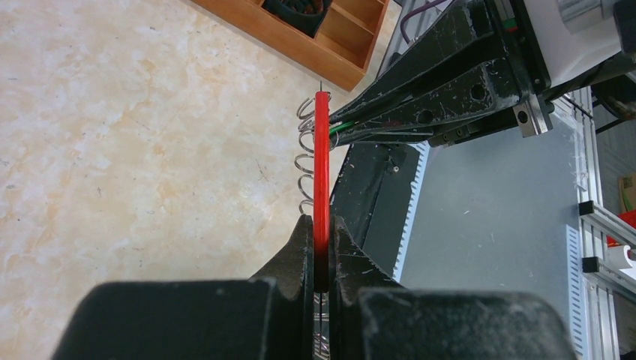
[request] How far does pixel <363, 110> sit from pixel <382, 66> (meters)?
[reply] It's about 0.409 meters.
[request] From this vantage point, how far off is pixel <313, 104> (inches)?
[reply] 18.7 inches or so.
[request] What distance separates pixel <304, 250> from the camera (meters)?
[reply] I'd estimate 0.101 meters.
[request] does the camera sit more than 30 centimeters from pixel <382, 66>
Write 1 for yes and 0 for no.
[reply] 1
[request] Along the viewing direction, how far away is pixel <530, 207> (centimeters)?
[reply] Approximately 60.2 centimeters.
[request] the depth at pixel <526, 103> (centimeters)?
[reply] About 14.9 centimeters from the camera.
